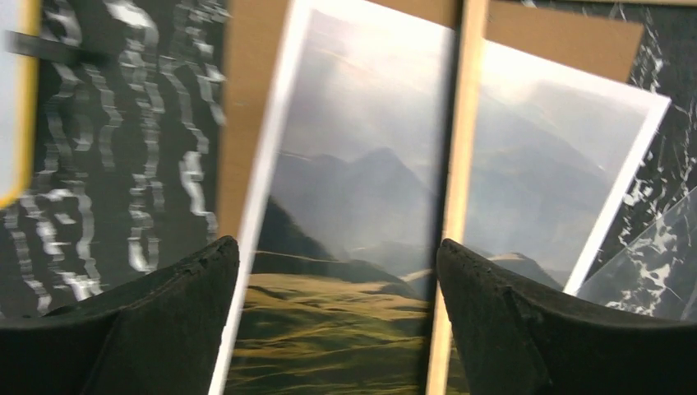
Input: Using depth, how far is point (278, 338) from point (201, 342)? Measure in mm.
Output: It's about 223 mm.
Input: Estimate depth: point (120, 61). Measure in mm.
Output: Roughly 260 mm.
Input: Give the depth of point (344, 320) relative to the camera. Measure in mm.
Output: The camera is 317 mm from point (344, 320).
